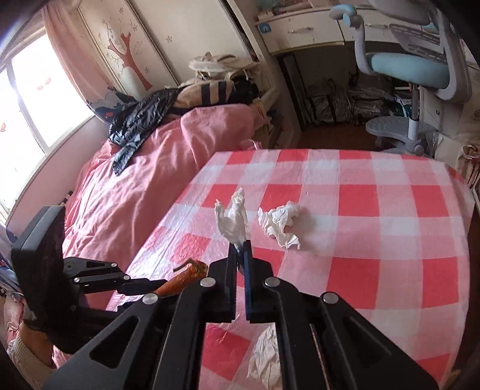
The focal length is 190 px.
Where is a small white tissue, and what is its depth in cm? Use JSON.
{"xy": [234, 228], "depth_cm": 12.5}
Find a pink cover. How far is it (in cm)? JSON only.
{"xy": [112, 213], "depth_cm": 35.3}
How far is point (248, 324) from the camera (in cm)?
16.5
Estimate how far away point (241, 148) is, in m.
0.502
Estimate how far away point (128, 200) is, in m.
0.366
